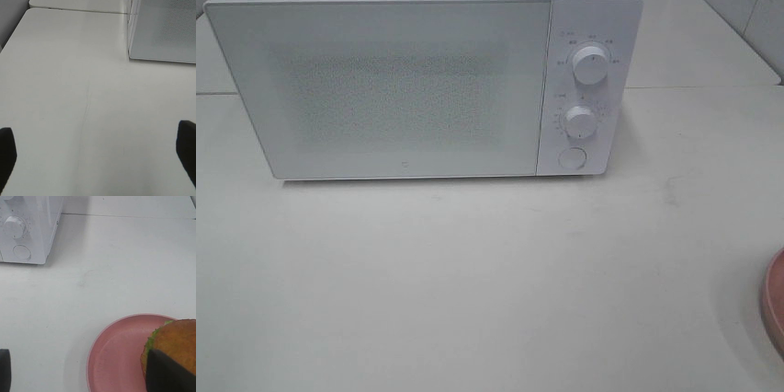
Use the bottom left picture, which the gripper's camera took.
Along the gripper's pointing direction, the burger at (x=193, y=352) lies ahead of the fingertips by 5.9 inches.
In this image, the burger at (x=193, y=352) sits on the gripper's right.
